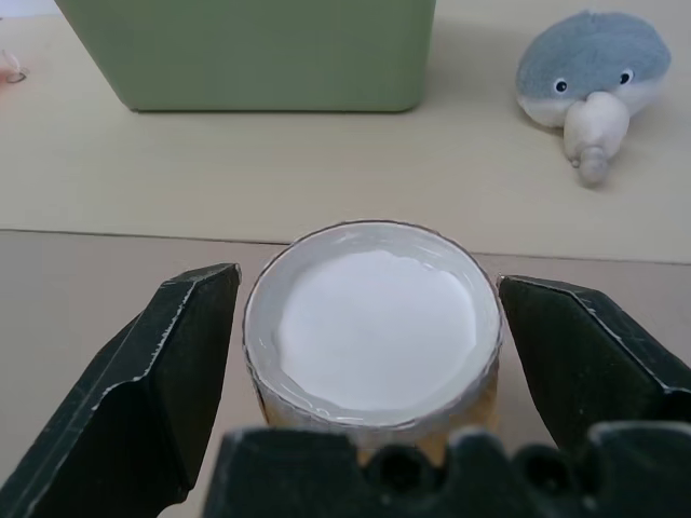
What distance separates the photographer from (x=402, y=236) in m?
0.092

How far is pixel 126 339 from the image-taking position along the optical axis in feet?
0.203

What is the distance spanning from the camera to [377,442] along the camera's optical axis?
6.6 centimetres

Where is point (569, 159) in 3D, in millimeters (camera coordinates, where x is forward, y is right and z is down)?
(235, 127, -55)

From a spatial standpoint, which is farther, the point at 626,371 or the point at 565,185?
the point at 565,185

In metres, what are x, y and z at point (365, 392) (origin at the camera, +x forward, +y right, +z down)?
(0.073, 0.004, 0.023)

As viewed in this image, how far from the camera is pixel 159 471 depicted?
6.2cm

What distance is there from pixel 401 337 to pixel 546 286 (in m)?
0.029

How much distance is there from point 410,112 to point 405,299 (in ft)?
0.736

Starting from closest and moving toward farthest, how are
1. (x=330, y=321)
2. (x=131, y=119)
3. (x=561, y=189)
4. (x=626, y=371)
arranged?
(x=626, y=371) → (x=330, y=321) → (x=561, y=189) → (x=131, y=119)

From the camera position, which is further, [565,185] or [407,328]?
[565,185]

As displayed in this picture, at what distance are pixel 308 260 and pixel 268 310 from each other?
1.4 cm

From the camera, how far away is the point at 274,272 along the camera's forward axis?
0.090 metres

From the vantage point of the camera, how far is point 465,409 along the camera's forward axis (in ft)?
0.236

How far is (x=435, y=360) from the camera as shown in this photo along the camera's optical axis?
0.079 metres

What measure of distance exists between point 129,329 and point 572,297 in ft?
0.238

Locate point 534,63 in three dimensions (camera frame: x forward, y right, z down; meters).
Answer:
(0.229, 0.106, -0.106)

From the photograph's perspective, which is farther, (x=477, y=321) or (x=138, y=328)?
(x=477, y=321)

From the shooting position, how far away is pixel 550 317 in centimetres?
7.8

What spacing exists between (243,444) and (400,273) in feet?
0.160

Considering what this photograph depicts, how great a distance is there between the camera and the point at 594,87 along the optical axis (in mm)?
219

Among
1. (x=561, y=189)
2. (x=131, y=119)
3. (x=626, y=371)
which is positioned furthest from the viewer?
(x=131, y=119)
